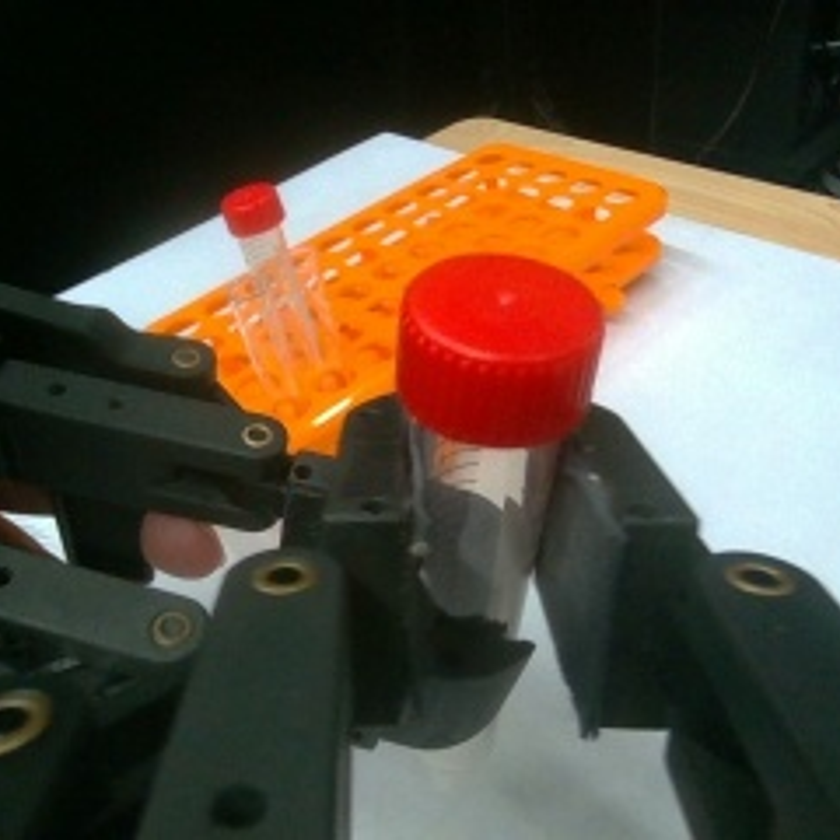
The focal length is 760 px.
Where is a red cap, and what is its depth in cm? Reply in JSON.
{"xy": [502, 316], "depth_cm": 7.3}
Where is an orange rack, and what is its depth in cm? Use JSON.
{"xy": [523, 201], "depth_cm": 38.4}
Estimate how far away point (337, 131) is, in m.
1.298
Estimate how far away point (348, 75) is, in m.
1.285
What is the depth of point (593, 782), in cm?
21.6
